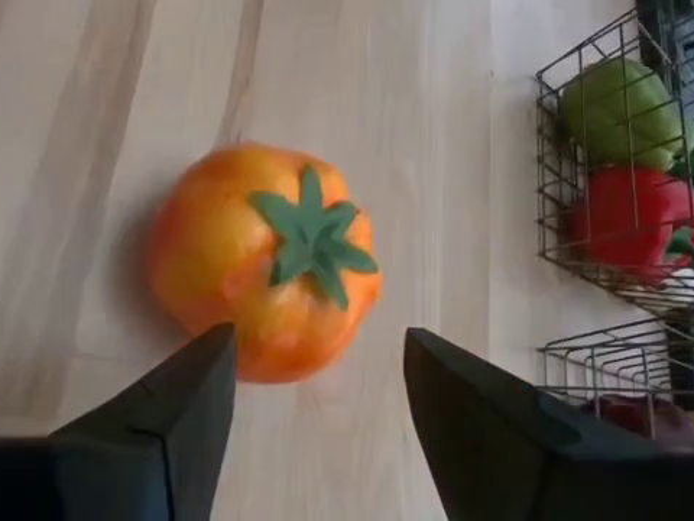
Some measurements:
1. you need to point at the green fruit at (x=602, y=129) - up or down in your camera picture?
up
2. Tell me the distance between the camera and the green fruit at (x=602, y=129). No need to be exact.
14 inches
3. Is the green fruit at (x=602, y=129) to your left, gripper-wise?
no
